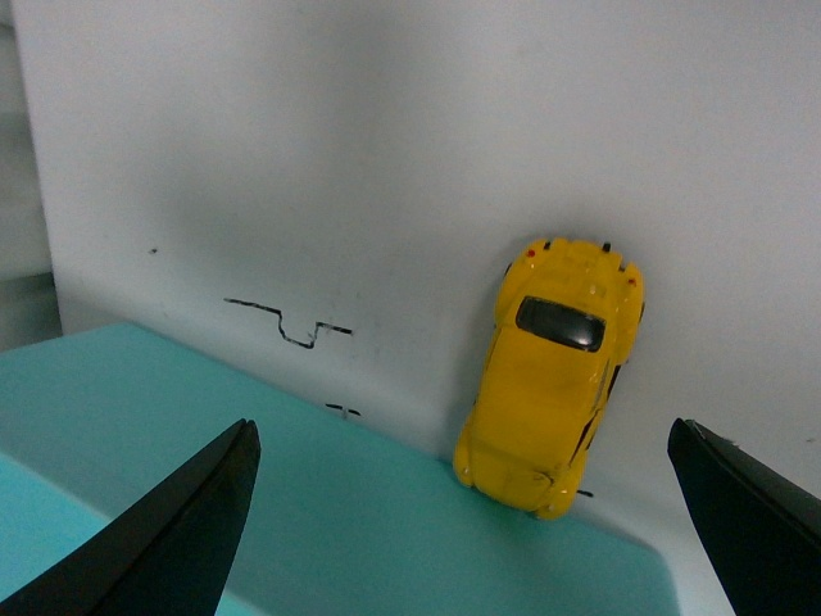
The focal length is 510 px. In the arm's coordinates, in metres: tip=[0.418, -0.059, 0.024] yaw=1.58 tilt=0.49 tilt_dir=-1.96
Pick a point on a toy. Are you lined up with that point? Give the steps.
Toy: at (556, 372)
Where the gripper would land: (531, 324)
Offset right in the image: about 0.010 m
Offset up in the image: about -0.013 m
Image right, in the arm's axes = (cos(yaw), sin(yaw)) = (cos(1.58), sin(1.58)) = (-0.009, 1.000)
Image up, in the arm's axes = (-sin(yaw), cos(yaw)) = (-1.000, -0.009)
Move = offset right * image right + offset up * image up = 0.010 * (-0.009, 1.000) + (-0.013) * (-1.000, -0.009) = (0.013, 0.010) m
Target = tip + move = (0.418, -0.059) + (0.013, 0.010) = (0.431, -0.049) m
Distance to move = sqrt(0.013^2 + 0.010^2) = 0.016 m
Lined up (within 0.02 m)? 0.016 < 0.02, so yes
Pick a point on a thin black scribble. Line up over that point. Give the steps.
Thin black scribble: at (281, 330)
Where the gripper would land: (531, 324)
Offset right in the image: about -0.120 m
Offset up in the image: about -0.035 m
Image right, in the arm's axes = (cos(yaw), sin(yaw)) = (cos(1.58), sin(1.58)) = (-0.009, 1.000)
Image up, in the arm's axes = (-sin(yaw), cos(yaw)) = (-1.000, -0.009)
Move = offset right * image right + offset up * image up = -0.120 * (-0.009, 1.000) + (-0.035) * (-1.000, -0.009) = (0.036, -0.120) m
Target = tip + move = (0.418, -0.059) + (0.036, -0.120) = (0.454, -0.179) m
Distance to move = sqrt(0.036^2 + (-0.120)^2) = 0.125 m
Lined up already (within 0.02 m)? 0.125 >= 0.02, so no
